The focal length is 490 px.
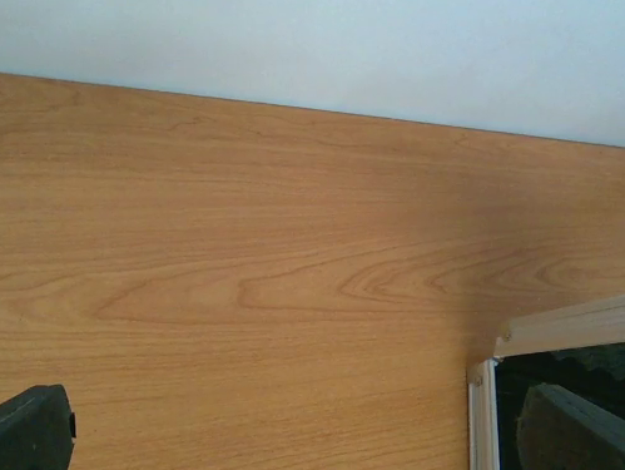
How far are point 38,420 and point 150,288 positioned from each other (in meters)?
0.29

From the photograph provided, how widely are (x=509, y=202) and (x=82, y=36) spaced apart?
46.9 centimetres

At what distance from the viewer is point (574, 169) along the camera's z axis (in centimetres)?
66.0

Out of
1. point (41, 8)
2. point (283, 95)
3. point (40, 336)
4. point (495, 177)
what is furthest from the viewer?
point (495, 177)

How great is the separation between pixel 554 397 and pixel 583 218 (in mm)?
609

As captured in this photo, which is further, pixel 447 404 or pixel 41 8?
pixel 447 404

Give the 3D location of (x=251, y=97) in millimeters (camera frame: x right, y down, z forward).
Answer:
(-62, -137, 488)

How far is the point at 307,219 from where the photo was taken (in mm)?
448

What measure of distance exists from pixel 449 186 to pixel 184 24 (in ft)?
1.04

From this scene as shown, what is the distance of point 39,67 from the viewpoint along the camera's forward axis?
0.40 m

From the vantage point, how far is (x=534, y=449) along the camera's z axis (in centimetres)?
9.2

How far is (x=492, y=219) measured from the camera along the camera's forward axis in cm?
54.9

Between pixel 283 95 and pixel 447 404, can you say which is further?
pixel 283 95

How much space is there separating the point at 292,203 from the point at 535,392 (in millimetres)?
366

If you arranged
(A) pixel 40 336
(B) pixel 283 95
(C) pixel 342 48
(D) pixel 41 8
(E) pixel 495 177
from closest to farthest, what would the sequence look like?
(A) pixel 40 336 < (D) pixel 41 8 < (C) pixel 342 48 < (B) pixel 283 95 < (E) pixel 495 177

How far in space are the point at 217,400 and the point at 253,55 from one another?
0.29 metres

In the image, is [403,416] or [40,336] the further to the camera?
[403,416]

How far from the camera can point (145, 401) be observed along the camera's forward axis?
32.6cm

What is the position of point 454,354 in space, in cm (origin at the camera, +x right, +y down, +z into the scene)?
(12.8, 10.8, 44.8)

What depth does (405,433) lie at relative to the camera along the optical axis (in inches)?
15.50

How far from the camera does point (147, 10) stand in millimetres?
375

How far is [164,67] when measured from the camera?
43.0 cm

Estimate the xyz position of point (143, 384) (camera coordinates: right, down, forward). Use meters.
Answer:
(-0.116, 0.103, 0.330)
